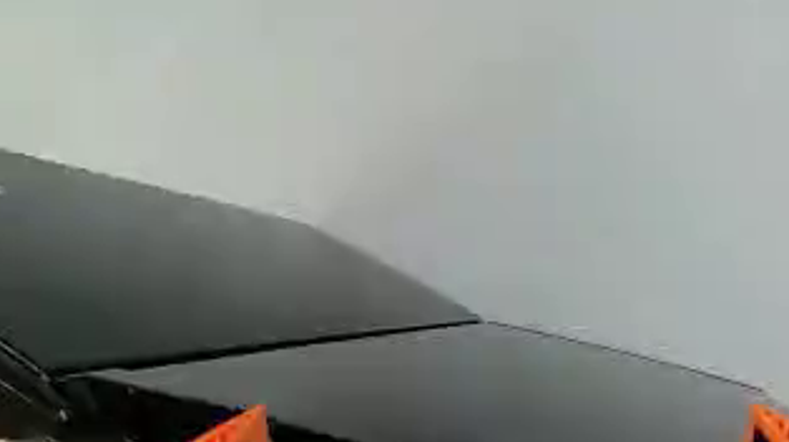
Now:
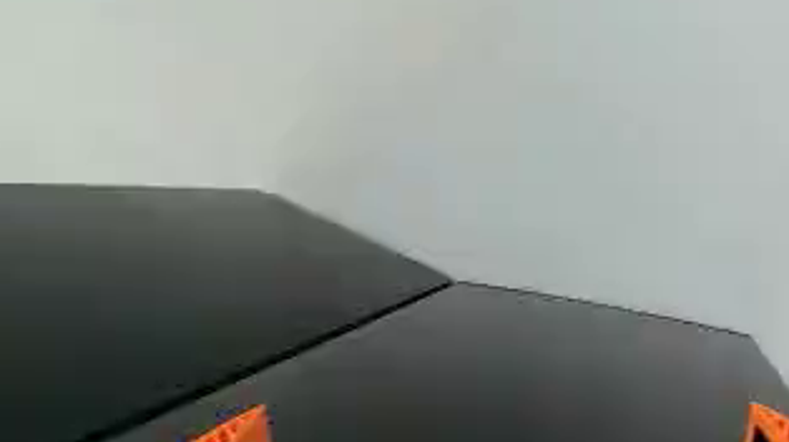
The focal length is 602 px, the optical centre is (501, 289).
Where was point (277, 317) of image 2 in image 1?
[343, 309]
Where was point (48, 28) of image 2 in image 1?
[130, 67]
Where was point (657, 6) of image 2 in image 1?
[686, 88]
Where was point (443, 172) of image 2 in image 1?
[481, 219]
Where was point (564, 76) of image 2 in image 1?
[599, 142]
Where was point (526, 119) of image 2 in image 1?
[562, 177]
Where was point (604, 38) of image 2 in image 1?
[637, 112]
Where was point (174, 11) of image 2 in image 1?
[250, 61]
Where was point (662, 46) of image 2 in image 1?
[689, 122]
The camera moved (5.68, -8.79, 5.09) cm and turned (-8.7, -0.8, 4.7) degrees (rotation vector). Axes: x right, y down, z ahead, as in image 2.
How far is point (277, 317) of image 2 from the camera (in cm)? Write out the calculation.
In image 1: (343, 309)
Lens distortion: small
Without the rotation = (343, 309) rotated by (8.7, 0.8, -4.7) degrees = (350, 230)
Disparity in y = 230 - 317 = -87 px
Pixels from centre = 230 - 289 = -59 px
Depth = (focal length * move down - pixels from centre * move ahead) / disparity = (602 * (-8.79) - (-59) * 5.09) / (-87) = (-5291.58 - (-300.31)) / (-87) = -4991.27 / (-87) = 57.4 cm
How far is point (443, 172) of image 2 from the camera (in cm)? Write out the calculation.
In image 1: (481, 219)
Lens distortion: small
Without the rotation = (481, 219) rotated by (8.7, 0.8, -4.7) degrees = (479, 126)
Disparity in y = 126 - 172 = -46 px
Pixels from centre = 126 - 289 = -163 px
Depth = (focal length * move down - pixels from centre * move ahead) / disparity = (602 * (-8.79) - (-163) * 5.09) / (-46) = (-5291.58 - (-829.67)) / (-46) = -4461.91 / (-46) = 97.0 cm
